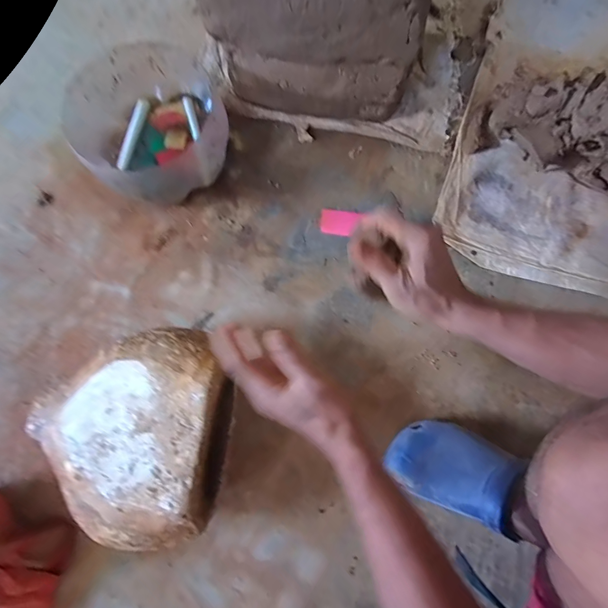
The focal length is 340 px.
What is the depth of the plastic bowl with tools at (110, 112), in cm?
58.2
